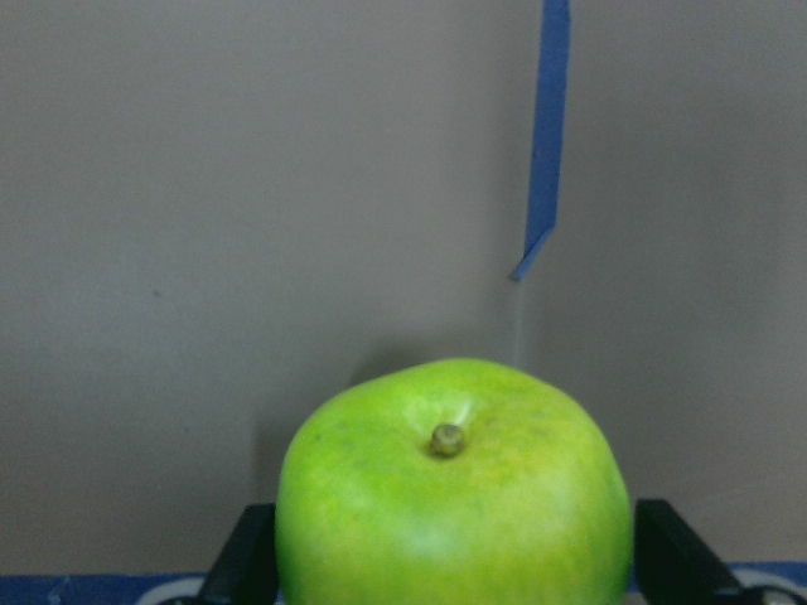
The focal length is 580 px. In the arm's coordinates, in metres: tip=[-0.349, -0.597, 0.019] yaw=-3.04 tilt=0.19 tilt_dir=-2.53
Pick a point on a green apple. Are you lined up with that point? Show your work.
Green apple: at (452, 482)
Where the gripper would land: (452, 514)
Offset right in the picture ≈ -0.008 m
Offset up in the picture ≈ 0.020 m
Picture right, in the arm's axes = (cos(yaw), sin(yaw)) = (cos(-3.04), sin(-3.04)) = (-0.995, -0.101)
Picture up, in the arm's axes = (-sin(yaw), cos(yaw)) = (0.101, -0.995)
Move = offset right × picture right + offset up × picture up = -0.008 × (-0.995, -0.101) + 0.020 × (0.101, -0.995) = (0.010, -0.019) m
Target = tip + move = (-0.349, -0.597) + (0.010, -0.019) = (-0.339, -0.616) m
Distance to move = √(0.010² + (-0.019)²) = 0.021 m
Lined up (within 0.02 m)? 0.021 ≥ 0.02, so no
